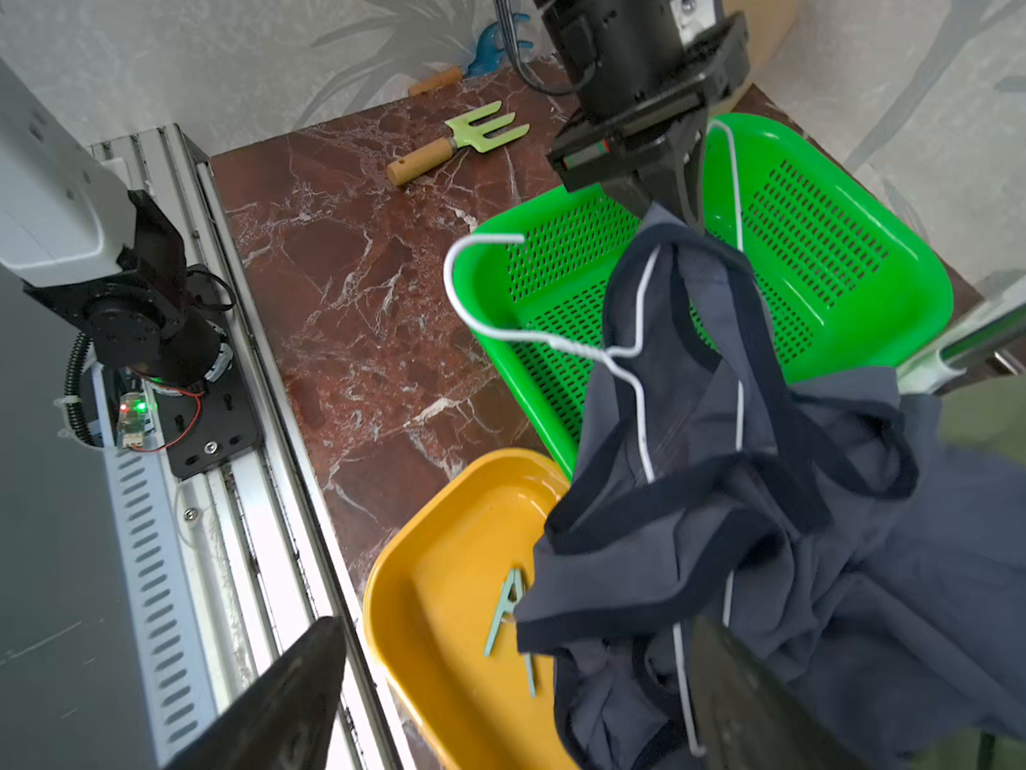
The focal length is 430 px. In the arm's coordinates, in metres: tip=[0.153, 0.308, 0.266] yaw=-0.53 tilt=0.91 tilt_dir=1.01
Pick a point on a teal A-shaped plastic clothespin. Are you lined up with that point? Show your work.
Teal A-shaped plastic clothespin: pixel (500, 613)
Where the gripper would land if lowered straight down: (499, 618)
Offset right in the image ≈ 0.001 m
Offset up in the image ≈ 0.003 m
Image right, in the arm's axes = (cos(yaw), sin(yaw)) = (cos(-0.53), sin(-0.53)) = (0.863, -0.506)
Image up, in the arm's axes = (-sin(yaw), cos(yaw)) = (0.506, 0.863)
Move = offset right * image right + offset up * image up = 0.001 * (0.863, -0.506) + 0.003 * (0.506, 0.863) = (0.002, 0.002) m
Goal = tip + move = (0.153, 0.308) + (0.002, 0.002) = (0.155, 0.310) m
Length of the move = sqrt(0.002^2 + 0.002^2) = 0.003 m
Lined up (within 0.02 m)? 0.003 < 0.02, so yes
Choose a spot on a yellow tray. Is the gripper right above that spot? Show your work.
Yellow tray: pixel (444, 565)
Where the gripper would land if lowered straight down: (499, 618)
Offset right in the image ≈ -0.044 m
Offset up in the image ≈ 0.035 m
Image right, in the arm's axes = (cos(yaw), sin(yaw)) = (cos(-0.53), sin(-0.53)) = (0.863, -0.506)
Image up, in the arm's axes = (-sin(yaw), cos(yaw)) = (0.506, 0.863)
Move = offset right * image right + offset up * image up = -0.044 * (0.863, -0.506) + 0.035 * (0.506, 0.863) = (-0.020, 0.052) m
Goal = tip + move = (0.153, 0.308) + (-0.020, 0.052) = (0.133, 0.360) m
Length of the move = sqrt((-0.020)^2 + 0.052^2) = 0.056 m
Lined up (within 0.02 m)? 0.056 >= 0.02, so no
